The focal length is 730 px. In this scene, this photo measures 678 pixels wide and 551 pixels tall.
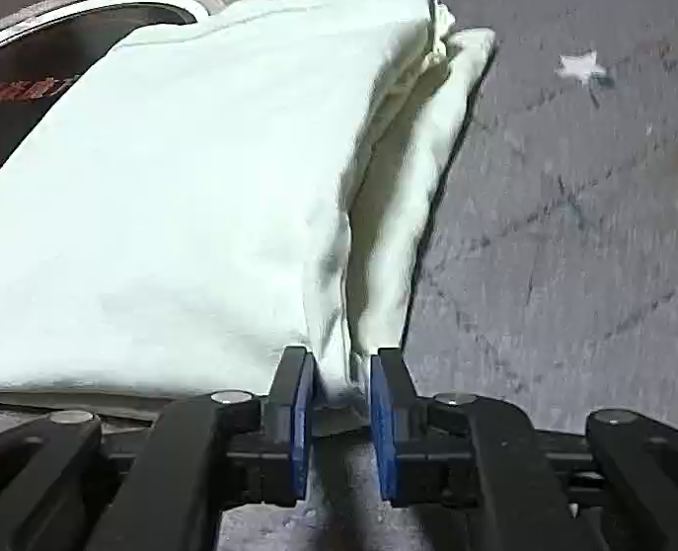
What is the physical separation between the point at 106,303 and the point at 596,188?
0.159 meters

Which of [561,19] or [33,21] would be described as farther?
[33,21]

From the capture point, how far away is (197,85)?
280 millimetres

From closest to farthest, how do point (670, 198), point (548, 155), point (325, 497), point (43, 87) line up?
point (325, 497) < point (670, 198) < point (548, 155) < point (43, 87)

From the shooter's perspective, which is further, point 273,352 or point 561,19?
point 561,19

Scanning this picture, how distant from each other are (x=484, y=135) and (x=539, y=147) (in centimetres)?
2.3

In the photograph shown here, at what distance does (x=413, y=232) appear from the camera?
8.66 inches

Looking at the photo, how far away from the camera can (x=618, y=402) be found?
171mm

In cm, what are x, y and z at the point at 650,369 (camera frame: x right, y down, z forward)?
(7.9, 2.5, 17.5)

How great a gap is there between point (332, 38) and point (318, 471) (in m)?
0.167

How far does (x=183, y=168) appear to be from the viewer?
24.1 cm

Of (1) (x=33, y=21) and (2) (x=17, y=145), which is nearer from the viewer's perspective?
(2) (x=17, y=145)

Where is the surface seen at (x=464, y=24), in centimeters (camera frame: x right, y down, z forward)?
(6.1, -12.1, 34.0)

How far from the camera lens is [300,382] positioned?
0.129 m

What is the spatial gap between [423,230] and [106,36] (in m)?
0.322

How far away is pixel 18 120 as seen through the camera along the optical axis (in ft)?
1.267

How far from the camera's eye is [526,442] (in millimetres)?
91

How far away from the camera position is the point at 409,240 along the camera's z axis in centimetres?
21.7

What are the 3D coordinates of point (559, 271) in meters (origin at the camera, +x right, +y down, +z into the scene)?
(0.064, 0.000, 0.208)

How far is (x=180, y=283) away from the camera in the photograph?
0.664 feet

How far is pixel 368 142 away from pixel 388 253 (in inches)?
1.56

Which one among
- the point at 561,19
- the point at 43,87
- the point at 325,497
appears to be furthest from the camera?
the point at 43,87

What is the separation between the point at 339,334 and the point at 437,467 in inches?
2.89
